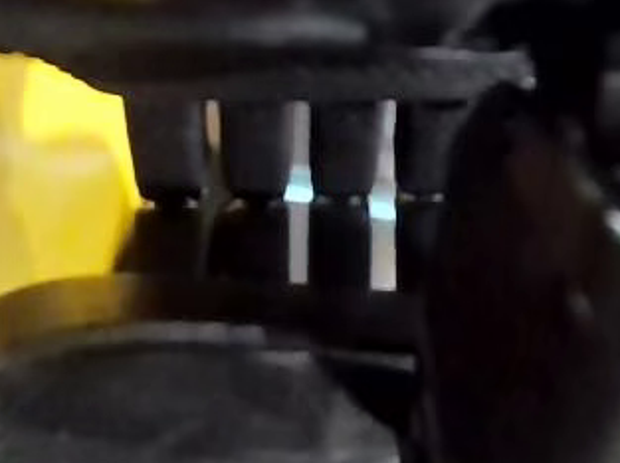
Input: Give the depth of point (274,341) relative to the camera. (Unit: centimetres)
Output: 7.1cm
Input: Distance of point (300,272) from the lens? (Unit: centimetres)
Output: 11.1cm
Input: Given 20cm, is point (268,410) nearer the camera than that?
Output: yes
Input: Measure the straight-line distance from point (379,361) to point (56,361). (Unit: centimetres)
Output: 3.8cm
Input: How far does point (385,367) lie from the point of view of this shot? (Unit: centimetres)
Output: 7.0cm
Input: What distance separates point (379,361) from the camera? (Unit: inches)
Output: 2.8in
